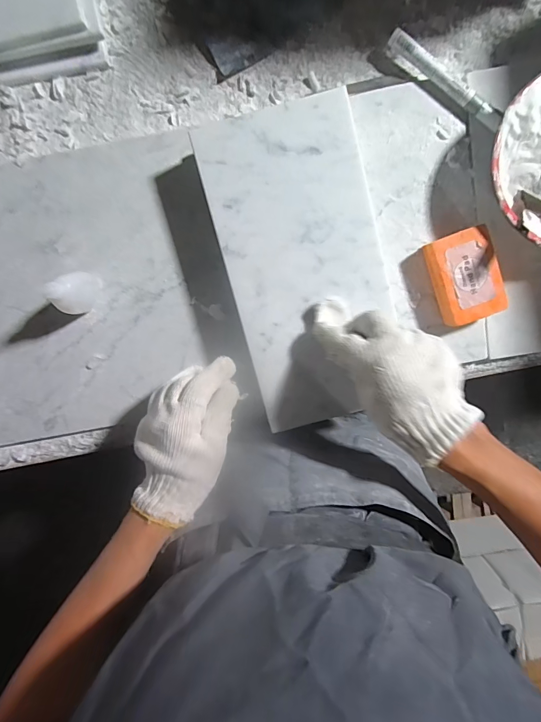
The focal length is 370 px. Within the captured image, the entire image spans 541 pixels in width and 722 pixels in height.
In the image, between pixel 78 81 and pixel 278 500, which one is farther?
pixel 78 81

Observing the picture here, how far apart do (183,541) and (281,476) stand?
0.108 meters

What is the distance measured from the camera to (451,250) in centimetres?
38.1

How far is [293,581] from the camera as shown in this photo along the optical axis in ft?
0.706

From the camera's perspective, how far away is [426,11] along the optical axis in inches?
15.34

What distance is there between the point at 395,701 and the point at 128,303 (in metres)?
0.399

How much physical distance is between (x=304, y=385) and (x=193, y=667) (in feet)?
0.810

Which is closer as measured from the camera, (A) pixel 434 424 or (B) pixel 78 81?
(A) pixel 434 424

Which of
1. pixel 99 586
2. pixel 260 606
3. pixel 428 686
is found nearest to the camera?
pixel 428 686

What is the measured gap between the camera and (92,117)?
1.322ft

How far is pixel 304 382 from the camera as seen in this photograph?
1.242 feet

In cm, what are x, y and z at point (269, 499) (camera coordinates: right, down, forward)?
(-0.1, 12.2, 32.7)

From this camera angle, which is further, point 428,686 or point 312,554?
point 312,554

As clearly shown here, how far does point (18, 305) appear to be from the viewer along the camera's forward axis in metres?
0.421

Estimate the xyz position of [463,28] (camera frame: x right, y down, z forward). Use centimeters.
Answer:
(20.4, -35.2, 39.2)

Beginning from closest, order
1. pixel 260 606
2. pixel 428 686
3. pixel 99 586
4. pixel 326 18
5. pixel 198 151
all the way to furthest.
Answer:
pixel 428 686
pixel 260 606
pixel 99 586
pixel 198 151
pixel 326 18

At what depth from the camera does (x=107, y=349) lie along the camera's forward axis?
42.7 cm

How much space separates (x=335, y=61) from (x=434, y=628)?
0.498 m

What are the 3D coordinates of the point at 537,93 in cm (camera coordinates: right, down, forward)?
(24.7, -24.7, 34.3)

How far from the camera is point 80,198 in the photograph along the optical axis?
1.323 feet

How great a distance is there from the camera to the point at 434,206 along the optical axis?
405 mm

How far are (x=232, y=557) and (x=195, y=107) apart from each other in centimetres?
44.0

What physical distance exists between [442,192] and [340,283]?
0.163m
